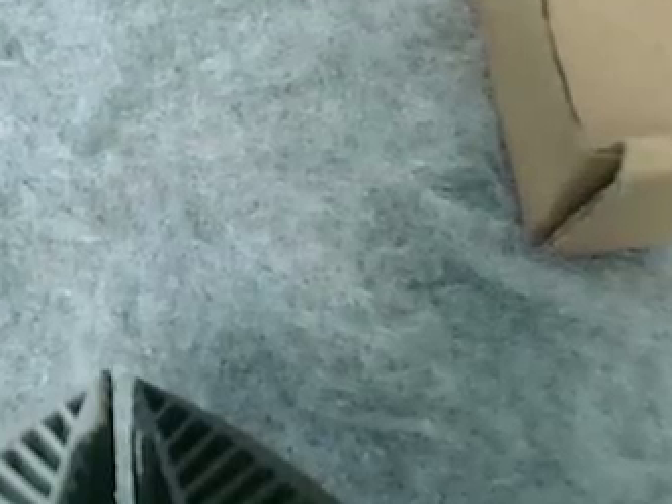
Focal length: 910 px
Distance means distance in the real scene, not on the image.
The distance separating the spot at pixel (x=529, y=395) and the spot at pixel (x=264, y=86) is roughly 7.0 centimeters.
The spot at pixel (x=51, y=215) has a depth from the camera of 15.8 centimeters.
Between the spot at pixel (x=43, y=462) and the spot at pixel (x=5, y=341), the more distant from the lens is the spot at pixel (x=5, y=341).
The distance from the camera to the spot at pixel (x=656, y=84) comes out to 16.4 centimeters.
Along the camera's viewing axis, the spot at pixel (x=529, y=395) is 14.7 centimeters out.
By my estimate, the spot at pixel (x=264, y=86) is 16.4 centimeters from the camera.
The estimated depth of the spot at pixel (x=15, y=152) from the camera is 16.2 centimeters.
